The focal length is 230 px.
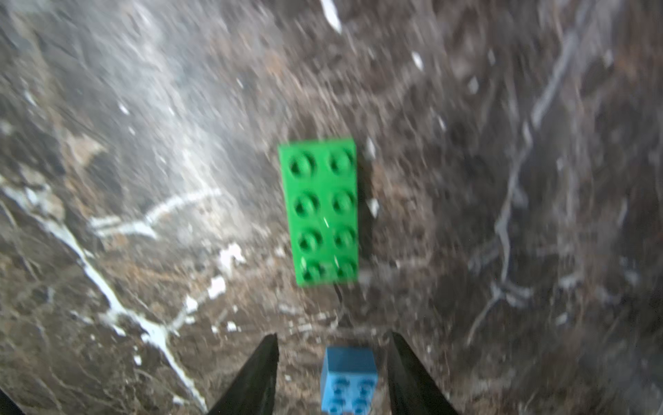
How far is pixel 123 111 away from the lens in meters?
0.103

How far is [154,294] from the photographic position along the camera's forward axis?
0.136 metres

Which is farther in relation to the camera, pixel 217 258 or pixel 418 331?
pixel 418 331

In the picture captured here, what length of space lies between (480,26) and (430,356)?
0.187 m

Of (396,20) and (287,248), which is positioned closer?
(396,20)

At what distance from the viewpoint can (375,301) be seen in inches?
5.86

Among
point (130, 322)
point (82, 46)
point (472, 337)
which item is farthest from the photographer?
point (472, 337)

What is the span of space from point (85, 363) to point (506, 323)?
0.283 m

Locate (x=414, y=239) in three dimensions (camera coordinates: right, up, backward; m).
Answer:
(0.050, -0.015, -0.136)

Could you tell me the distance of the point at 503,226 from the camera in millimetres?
136

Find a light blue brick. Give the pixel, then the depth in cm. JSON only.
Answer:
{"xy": [348, 381], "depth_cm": 14.4}

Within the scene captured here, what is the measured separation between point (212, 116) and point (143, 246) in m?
0.077

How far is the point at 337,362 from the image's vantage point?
0.149 meters

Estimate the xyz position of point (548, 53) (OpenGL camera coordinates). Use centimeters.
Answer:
(10.2, 6.8, -10.7)

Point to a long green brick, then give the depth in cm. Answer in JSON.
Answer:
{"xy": [323, 212], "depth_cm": 10.4}

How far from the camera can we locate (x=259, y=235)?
0.128 m

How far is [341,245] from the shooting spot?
0.359 ft

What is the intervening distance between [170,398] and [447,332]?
201mm

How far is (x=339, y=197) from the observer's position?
0.102m
